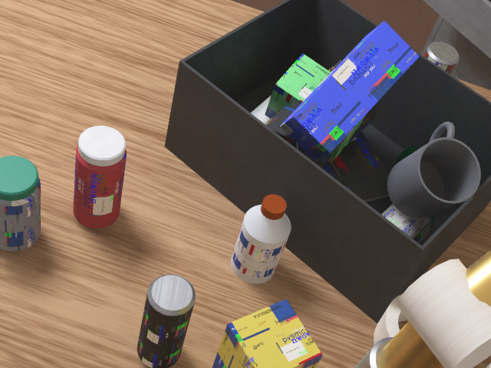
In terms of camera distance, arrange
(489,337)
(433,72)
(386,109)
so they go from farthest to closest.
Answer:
1. (386,109)
2. (433,72)
3. (489,337)

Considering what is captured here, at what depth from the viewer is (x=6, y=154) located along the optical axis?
3.695ft

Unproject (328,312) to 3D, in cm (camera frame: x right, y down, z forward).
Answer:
(11.0, 16.9, 106.2)

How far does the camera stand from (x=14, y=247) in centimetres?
101.5

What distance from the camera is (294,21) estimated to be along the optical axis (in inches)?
49.52

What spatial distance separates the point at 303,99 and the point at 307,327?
311 millimetres

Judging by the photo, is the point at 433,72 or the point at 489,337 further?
the point at 433,72

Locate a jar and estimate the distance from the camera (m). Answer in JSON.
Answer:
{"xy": [99, 176], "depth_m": 0.987}

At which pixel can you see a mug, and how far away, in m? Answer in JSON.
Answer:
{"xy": [439, 174], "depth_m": 1.111}

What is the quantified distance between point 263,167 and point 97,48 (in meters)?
0.406

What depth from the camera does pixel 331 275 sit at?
1079mm

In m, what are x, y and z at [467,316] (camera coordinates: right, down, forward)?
(0.142, 0.085, 0.515)

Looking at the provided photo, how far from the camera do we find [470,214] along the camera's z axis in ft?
3.657

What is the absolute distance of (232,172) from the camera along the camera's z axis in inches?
43.75

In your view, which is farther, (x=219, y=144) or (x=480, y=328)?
(x=219, y=144)

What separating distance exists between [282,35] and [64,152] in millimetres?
383

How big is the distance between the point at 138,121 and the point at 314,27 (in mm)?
319

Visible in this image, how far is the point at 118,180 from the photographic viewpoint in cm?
101.2

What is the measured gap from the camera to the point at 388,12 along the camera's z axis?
2586mm
